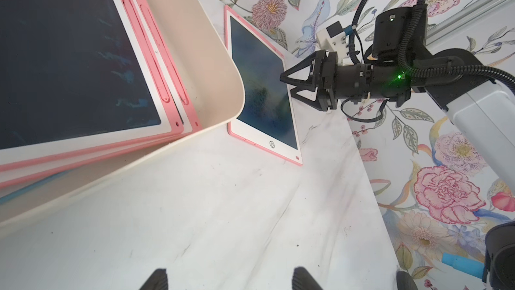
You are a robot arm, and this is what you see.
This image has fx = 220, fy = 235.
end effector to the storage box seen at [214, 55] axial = 8.2 inches
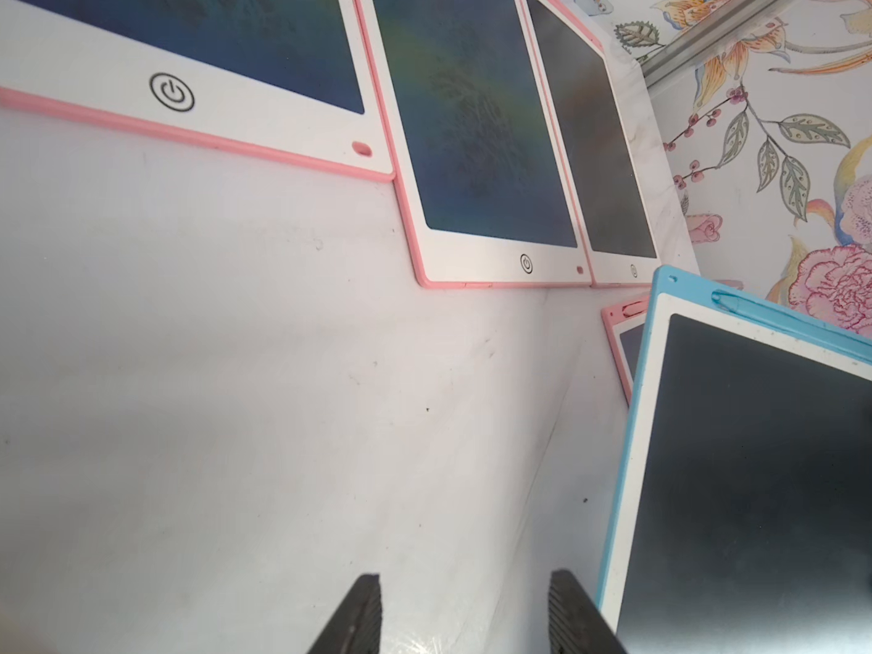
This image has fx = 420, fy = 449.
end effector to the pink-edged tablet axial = 4.6 inches
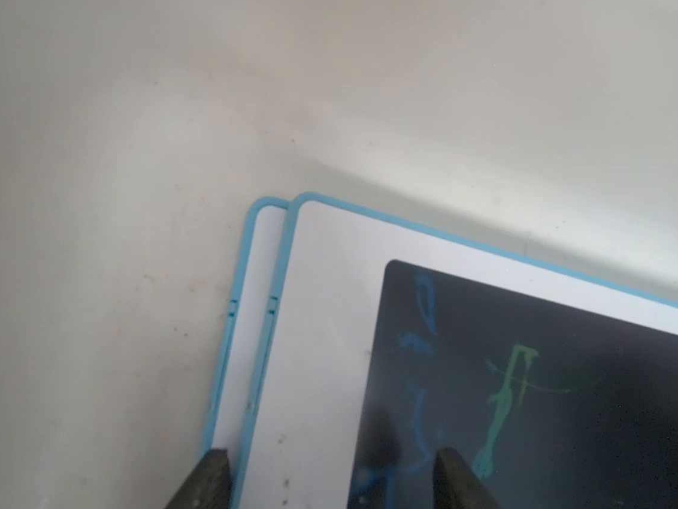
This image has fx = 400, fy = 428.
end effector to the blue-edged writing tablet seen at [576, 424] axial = 0.9 inches
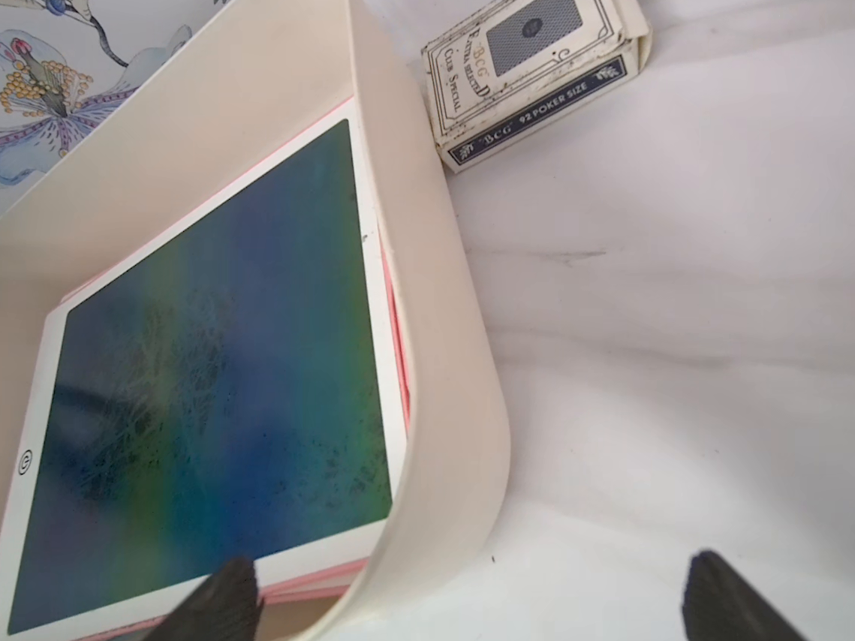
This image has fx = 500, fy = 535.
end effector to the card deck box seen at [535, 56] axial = 6.9 inches
